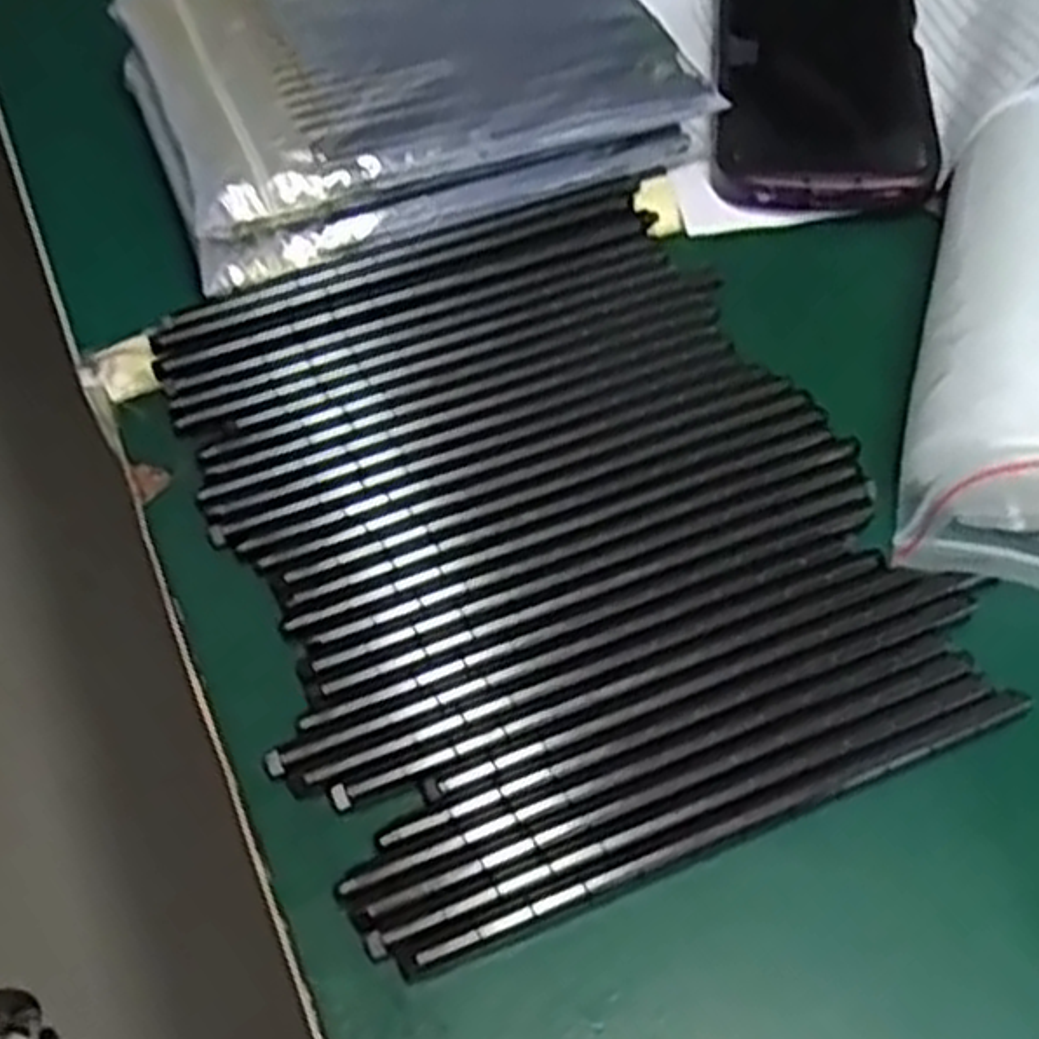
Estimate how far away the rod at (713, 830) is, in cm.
31.1
